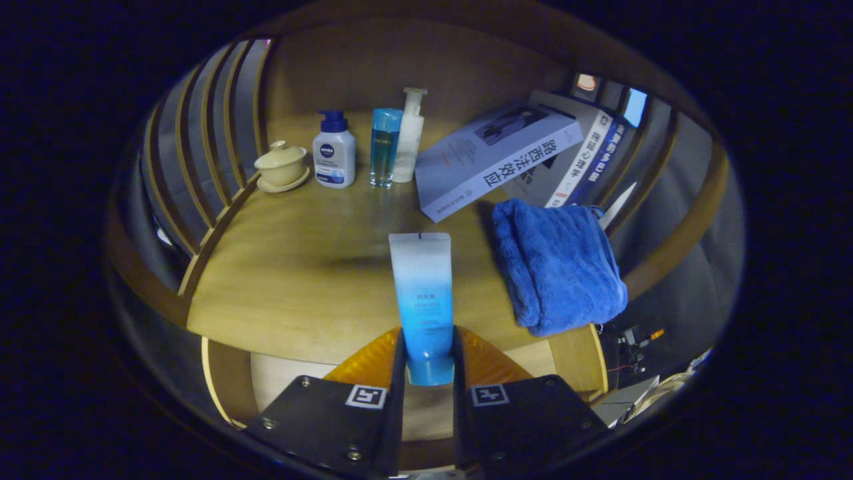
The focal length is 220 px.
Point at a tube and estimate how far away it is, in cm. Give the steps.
Pixel: (422, 293)
Edge pixels: (398, 310), (452, 308)
Apparent size = √((452 − 398)² + (310 − 308)²) = 54 px
Physical size ≈ 3.1 cm
Depth = focal length × physical size / apparent size = 220 × 3.1 / 54 = 12.6 cm
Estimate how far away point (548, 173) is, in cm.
27.4
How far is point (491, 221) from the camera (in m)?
0.320
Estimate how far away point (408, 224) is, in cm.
27.8
